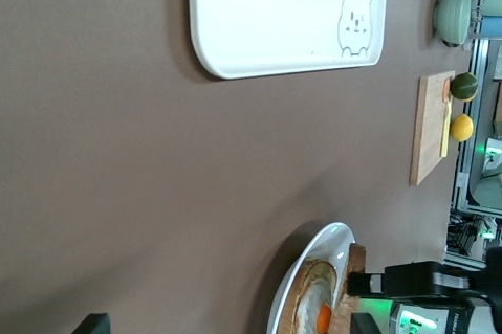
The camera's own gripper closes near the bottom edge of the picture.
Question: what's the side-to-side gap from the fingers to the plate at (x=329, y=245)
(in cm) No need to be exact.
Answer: Roughly 10 centimetres to the right.

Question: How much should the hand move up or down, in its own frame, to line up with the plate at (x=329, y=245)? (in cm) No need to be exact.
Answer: You'd move 6 centimetres down.

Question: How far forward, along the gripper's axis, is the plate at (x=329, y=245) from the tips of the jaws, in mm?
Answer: The plate at (x=329, y=245): 318 millimetres.

